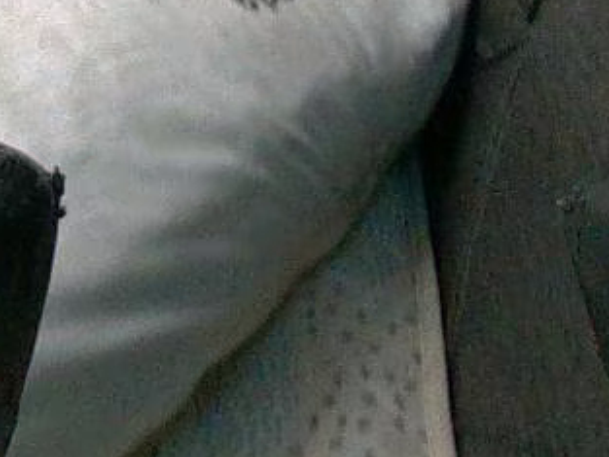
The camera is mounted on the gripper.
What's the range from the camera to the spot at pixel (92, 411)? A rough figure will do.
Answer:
Approx. 29 centimetres.
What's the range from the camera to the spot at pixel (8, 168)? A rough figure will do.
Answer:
Approx. 9 centimetres.
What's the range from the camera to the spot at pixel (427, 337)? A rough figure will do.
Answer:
Approx. 48 centimetres.
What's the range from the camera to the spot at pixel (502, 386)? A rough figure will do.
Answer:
Approx. 39 centimetres.
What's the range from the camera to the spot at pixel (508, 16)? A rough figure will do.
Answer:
Approx. 45 centimetres.
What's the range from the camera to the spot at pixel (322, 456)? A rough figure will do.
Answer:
Approx. 42 centimetres.
